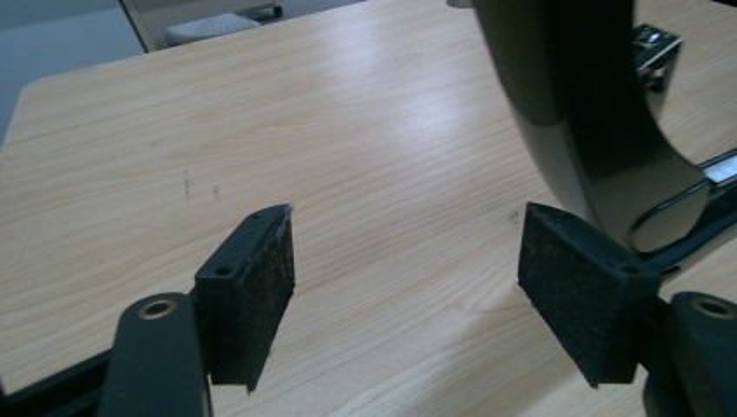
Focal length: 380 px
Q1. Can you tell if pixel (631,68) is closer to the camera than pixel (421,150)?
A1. Yes.

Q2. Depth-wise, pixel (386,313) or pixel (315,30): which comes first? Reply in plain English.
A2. Comparing how far pixel (386,313) and pixel (315,30) are from the camera, the nearer is pixel (386,313).

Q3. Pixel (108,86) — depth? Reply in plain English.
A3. In this image, the depth of pixel (108,86) is roughly 41.8 centimetres.

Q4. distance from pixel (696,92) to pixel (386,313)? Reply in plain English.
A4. As the crow flies, pixel (696,92) to pixel (386,313) is 35.5 centimetres.

